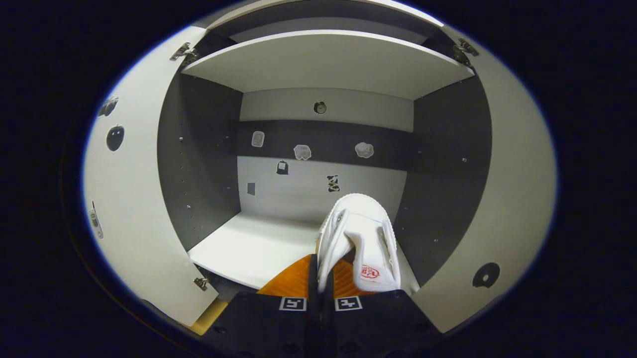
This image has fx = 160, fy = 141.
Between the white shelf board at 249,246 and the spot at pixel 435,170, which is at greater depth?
Farther: the white shelf board at 249,246
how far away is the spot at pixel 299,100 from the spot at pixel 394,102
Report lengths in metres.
About 0.259 metres.
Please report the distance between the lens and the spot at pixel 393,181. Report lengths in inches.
The camera is 16.1 inches from the spot at pixel 393,181.
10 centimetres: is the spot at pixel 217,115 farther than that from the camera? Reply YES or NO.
YES
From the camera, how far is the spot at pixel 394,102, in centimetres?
34.3 centimetres.
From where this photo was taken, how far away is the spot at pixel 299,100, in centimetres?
That's 37.4 centimetres.
